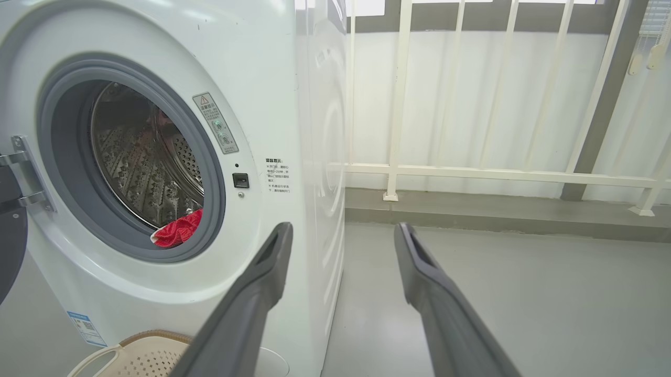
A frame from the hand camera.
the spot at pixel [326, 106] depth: 0.405 metres.
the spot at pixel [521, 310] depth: 0.675 metres.
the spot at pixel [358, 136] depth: 1.092 metres.
